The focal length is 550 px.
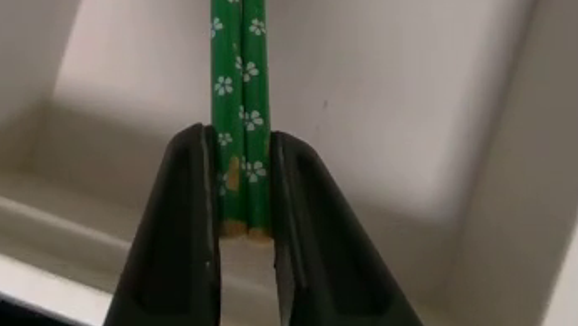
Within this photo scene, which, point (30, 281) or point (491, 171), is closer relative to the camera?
point (30, 281)

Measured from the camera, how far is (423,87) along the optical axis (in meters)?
0.397

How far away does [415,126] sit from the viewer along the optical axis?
1.303ft

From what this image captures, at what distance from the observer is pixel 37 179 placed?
1.190 feet

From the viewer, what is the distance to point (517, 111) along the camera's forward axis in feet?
1.210

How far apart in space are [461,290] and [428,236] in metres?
0.048

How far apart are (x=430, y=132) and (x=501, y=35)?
80 millimetres

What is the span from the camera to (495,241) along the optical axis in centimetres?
33.5

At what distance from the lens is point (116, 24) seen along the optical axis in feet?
1.213

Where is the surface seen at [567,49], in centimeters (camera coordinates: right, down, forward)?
(14.8, -6.2, 32.3)

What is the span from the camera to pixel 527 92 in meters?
0.360

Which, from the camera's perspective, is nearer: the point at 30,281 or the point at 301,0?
the point at 30,281

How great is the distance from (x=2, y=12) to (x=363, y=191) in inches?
10.05

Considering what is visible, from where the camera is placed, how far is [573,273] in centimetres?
25.7

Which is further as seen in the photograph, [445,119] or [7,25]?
[445,119]

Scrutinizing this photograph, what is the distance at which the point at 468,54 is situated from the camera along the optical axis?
0.398 meters

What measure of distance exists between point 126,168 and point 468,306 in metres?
0.238

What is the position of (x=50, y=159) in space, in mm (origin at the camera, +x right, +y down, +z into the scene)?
(-174, -2, 378)

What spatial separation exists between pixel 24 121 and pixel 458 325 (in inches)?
11.89

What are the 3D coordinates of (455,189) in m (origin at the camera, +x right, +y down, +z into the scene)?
(0.112, 0.018, 0.401)

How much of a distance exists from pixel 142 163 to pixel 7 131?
3.73 inches
